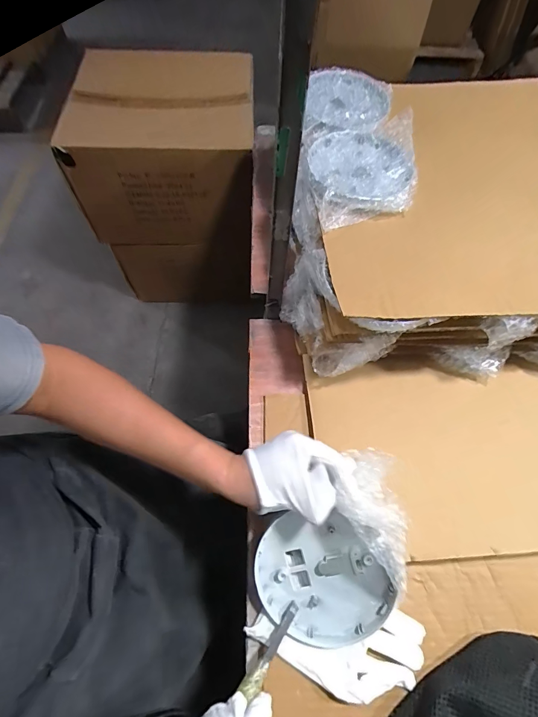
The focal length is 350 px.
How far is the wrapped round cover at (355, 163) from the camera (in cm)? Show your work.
Edges: (309, 182), (414, 155)
Actual size ~ 14.0 cm
Apparent size = sqrt((414 - 309)**2 + (182 - 155)**2) = 108 px
Distance = focal length * actual size / apparent size = 350 * 14.0 / 108 = 45.4 cm
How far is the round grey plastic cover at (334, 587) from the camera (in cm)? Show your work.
Edges: (256, 591), (397, 591)
Actual size ~ 14.0 cm
Apparent size = 397 - 256 = 141 px
Distance = focal length * actual size / apparent size = 350 * 14.0 / 141 = 34.8 cm
